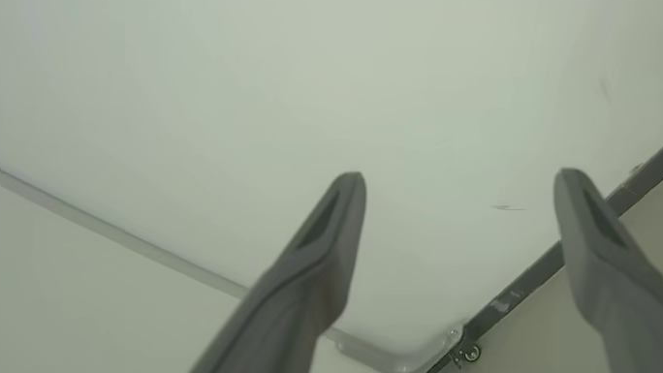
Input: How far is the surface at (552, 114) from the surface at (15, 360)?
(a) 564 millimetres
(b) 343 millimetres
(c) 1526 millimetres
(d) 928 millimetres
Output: d
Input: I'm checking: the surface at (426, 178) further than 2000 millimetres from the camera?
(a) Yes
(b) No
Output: b
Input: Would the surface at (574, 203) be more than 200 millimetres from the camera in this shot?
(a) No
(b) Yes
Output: a
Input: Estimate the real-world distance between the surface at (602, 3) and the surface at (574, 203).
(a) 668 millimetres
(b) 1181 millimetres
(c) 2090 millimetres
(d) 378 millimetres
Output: a
